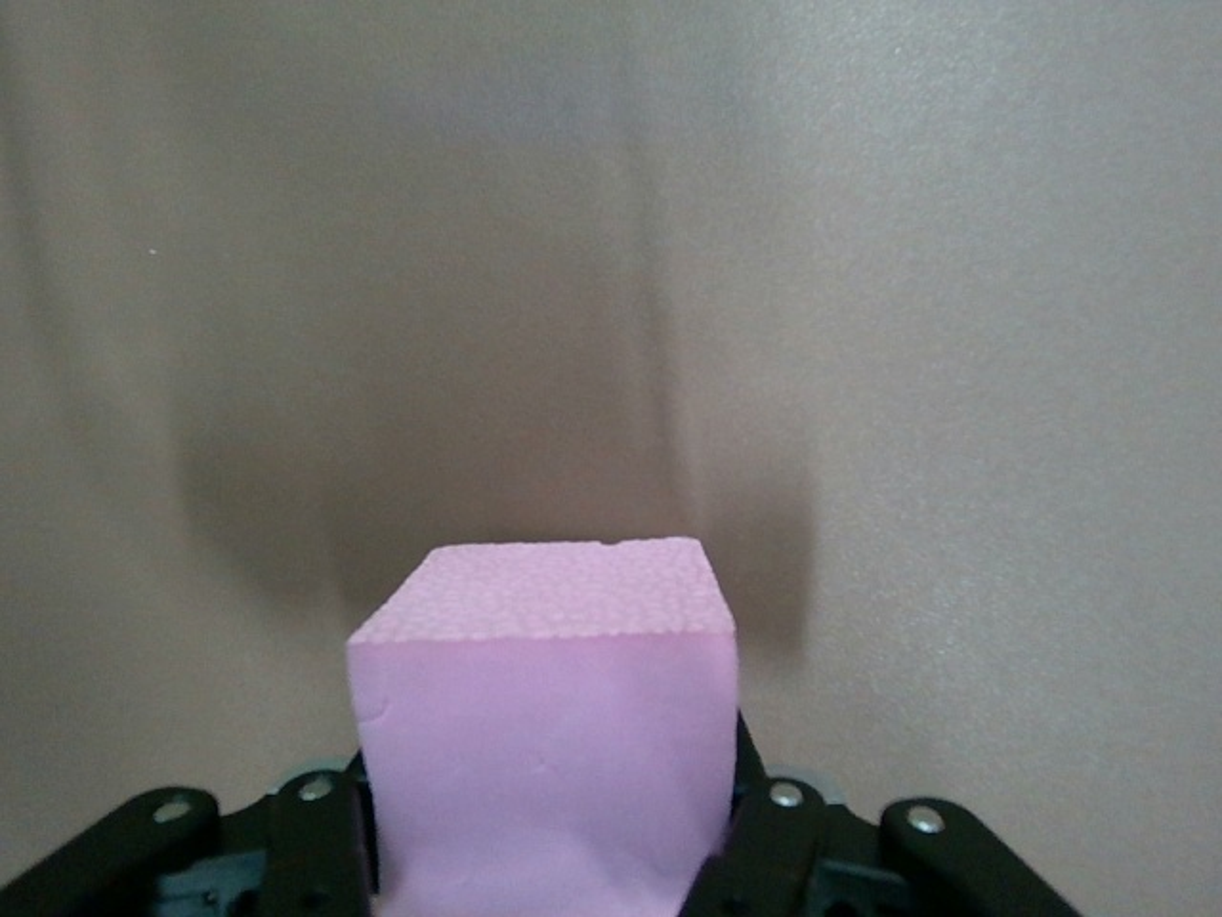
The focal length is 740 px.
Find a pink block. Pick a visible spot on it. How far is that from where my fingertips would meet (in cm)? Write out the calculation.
Where the fingertips would meet: pixel (570, 746), depth ≈ 16.4 cm
Pink block: pixel (545, 688), depth ≈ 11.0 cm
Forward = object depth - fingertip depth = 11.0 - 16.4 = -5.4 cm
Right of the fingertips ≈ 0.0 cm
Down from the fingertips ≈ -2.9 cm
Total distance = √(forward² + right² + down²) = √((-5.4)² + 0.0² + (-2.9)²) = 6.1 cm
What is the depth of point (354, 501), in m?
0.177
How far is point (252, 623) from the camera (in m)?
0.185
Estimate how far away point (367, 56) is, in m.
0.162
